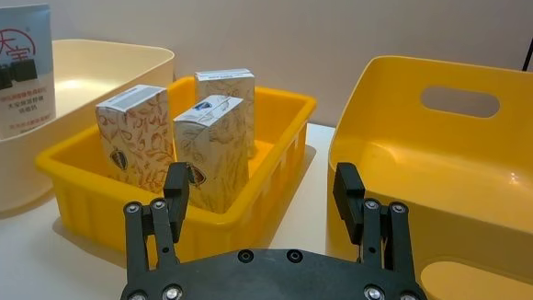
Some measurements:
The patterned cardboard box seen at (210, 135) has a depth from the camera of 0.278 m.
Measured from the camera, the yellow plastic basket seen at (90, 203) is 0.275 m away.
